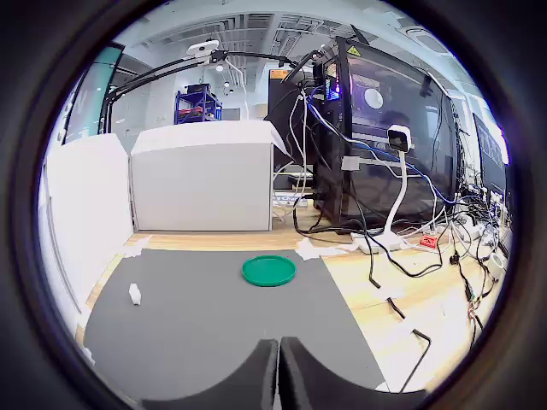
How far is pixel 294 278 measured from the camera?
1.197 ft

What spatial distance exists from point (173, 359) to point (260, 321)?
130 millimetres

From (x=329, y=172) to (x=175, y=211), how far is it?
37.1cm

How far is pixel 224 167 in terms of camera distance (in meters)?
0.487

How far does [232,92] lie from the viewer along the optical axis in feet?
15.930

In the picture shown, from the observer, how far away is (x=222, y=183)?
49.8 centimetres

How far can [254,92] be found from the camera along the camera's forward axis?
489.6 cm

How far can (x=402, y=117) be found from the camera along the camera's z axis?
17.74 inches

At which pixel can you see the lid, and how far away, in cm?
(269, 270), 38.3 cm

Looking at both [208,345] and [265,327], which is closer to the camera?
[208,345]

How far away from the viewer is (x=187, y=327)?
24.2 cm

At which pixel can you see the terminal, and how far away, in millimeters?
(135, 295), 261 millimeters

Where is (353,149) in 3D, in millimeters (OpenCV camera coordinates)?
(161, -131, 468)

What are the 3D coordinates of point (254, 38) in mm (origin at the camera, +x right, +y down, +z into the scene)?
(-456, -3649, 3549)

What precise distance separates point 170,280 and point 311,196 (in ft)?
1.538

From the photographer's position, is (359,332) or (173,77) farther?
(173,77)

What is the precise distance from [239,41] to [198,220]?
4888 mm

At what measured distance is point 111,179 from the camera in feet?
1.215
